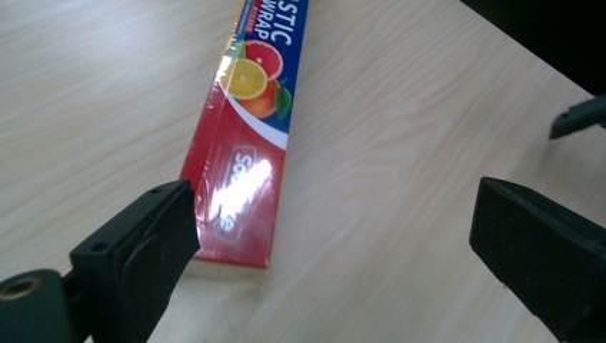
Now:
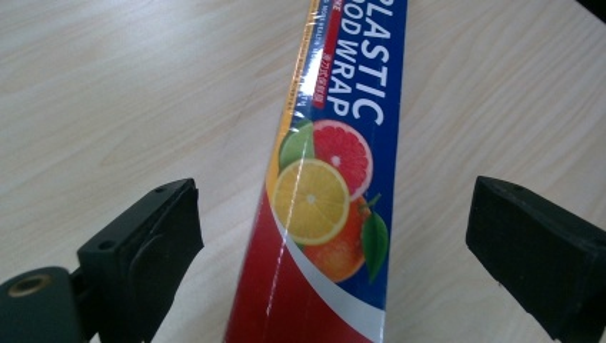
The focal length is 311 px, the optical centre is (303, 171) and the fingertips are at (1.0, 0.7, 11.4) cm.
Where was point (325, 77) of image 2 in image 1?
[253, 18]
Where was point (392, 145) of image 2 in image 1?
[296, 55]
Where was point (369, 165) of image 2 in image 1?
[280, 64]
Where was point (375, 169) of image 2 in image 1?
[284, 66]
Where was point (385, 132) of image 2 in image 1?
[292, 49]
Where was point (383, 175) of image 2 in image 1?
[290, 69]
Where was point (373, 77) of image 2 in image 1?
[285, 20]
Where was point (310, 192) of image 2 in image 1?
[243, 74]
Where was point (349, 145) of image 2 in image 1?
[268, 53]
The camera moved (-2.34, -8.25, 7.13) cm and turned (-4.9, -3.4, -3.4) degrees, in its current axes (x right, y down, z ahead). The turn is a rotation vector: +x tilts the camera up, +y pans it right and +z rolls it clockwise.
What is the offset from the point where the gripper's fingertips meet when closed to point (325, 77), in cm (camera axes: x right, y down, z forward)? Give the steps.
Match in image 1: (253, 18)
Lens distortion: small
With the camera's turn undone = (253, 18) rotated by (4.9, 3.4, 3.4) degrees = (280, -18)
Shift in y = -18 − 77 = -95 px
Pixels from centre = -18 − 171 = -189 px
Depth = (focal length × move down − pixels from centre × move ahead) ÷ shift = (311 × (-8.25) − (-189) × 7.13) ÷ (-95) = (-2565.75 − (-1347.57)) ÷ (-95) = -1218.18 ÷ (-95) = 12.8 cm
Right of the camera = (x − centre x) × depth ÷ focal length = (325 − 303) × 12.8 ÷ 311 = 0.9 cm
Down from the camera = (y − centre y) × depth ÷ focal length = (77 − 171) × 12.8 ÷ 311 = -3.9 cm
Offset = (right, down, depth) − fingertips = (0.9, -3.9, 12.8) − (1.0, 0.7, 11.4) = (-0.1, -4.6, 1.4) cm
Between the fingers? no
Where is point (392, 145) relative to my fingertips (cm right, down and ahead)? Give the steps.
Match in image 1: (296, 55)
Lens distortion: small
With the camera's turn undone = (296, 55) rotated by (4.9, 3.4, 3.4) degrees = (323, 24)
Shift in y = 24 − 145 = -121 px
Pixels from centre = 24 − 171 = -147 px
Depth = (focal length × move down − pixels from centre × move ahead) ÷ shift = (311 × (-8.25) − (-147) × 7.13) ÷ (-121) = (-2565.75 − (-1048.11)) ÷ (-121) = -1517.64 ÷ (-121) = 12.5 cm
Right of the camera = (x − centre x) × depth ÷ focal length = (392 − 303) × 12.5 ÷ 311 = 3.6 cm
Down from the camera = (y − centre y) × depth ÷ focal length = (145 − 171) × 12.5 ÷ 311 = -1.0 cm
Offset = (right, down, depth) − fingertips = (3.6, -1.0, 12.5) − (1.0, 0.7, 11.4) = (2.6, -1.7, 1.1) cm
Between the fingers? no
